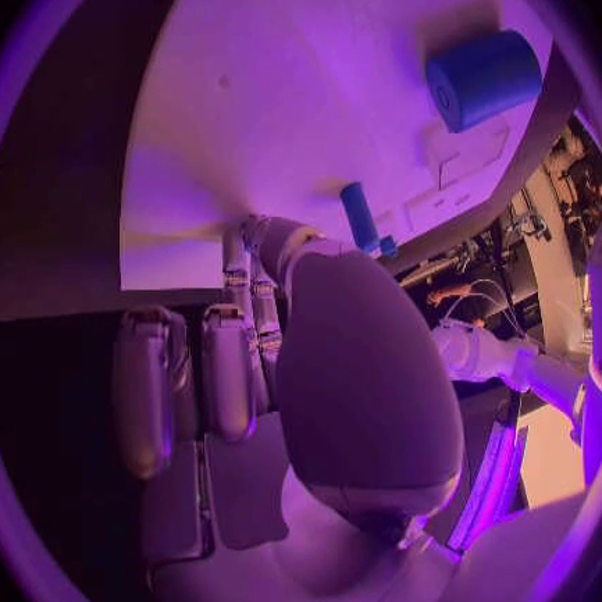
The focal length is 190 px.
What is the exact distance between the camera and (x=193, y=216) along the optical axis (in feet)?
0.340

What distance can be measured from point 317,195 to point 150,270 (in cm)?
15.4

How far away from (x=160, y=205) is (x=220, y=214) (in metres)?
0.040

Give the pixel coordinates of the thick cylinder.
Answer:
(484, 78)

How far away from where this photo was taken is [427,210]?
0.189 metres

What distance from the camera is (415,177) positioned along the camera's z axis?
136 millimetres

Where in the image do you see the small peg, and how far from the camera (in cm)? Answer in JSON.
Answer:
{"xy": [360, 216], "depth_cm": 11.0}

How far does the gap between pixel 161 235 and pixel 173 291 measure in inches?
4.50

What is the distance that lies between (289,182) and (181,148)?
0.068m

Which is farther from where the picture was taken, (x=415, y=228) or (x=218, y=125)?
(x=415, y=228)

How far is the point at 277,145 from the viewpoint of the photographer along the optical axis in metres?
0.082

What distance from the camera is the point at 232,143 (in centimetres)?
7.2

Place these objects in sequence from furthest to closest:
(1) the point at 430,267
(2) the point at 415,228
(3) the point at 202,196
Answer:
(1) the point at 430,267
(2) the point at 415,228
(3) the point at 202,196

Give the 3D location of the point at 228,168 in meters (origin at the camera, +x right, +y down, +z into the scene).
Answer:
(-0.038, -0.055, 0.084)

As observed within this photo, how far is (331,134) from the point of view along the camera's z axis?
0.085 m

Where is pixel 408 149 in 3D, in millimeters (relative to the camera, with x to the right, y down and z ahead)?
(77, -87, 104)

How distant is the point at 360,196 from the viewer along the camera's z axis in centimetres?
11.3

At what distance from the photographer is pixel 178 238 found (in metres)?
0.116

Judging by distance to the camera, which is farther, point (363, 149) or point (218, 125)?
point (363, 149)
